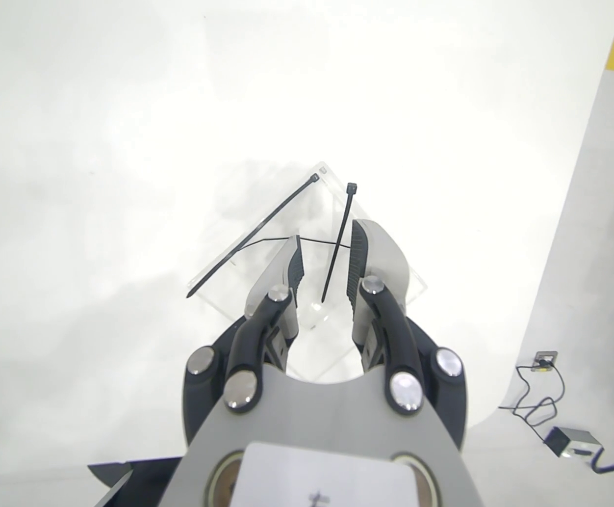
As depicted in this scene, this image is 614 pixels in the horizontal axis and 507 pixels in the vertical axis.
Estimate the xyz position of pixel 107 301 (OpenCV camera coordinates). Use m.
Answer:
(-0.137, 0.031, 0.169)

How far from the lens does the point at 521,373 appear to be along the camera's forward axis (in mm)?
1106

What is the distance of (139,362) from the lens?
0.612 ft

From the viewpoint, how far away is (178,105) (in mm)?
127

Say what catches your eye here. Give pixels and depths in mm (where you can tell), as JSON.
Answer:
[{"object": "small box", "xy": [573, 440], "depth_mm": 1214}, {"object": "clear plastic stand", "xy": [250, 274]}]

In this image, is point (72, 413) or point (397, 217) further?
point (72, 413)

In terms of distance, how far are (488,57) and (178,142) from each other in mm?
200

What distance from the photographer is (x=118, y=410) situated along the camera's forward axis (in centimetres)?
20.1

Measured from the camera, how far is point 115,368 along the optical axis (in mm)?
188

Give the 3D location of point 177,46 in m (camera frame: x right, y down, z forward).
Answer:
(-0.071, -0.114, 0.117)

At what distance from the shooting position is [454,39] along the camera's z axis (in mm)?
114

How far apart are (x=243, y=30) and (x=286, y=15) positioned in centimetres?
2.5

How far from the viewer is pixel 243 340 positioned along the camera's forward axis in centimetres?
7.2

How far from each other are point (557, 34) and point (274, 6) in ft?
0.583

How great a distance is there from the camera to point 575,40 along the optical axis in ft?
0.370

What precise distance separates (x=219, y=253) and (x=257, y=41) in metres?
0.130

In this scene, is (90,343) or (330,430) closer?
(330,430)

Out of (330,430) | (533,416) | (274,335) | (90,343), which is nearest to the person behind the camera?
(330,430)
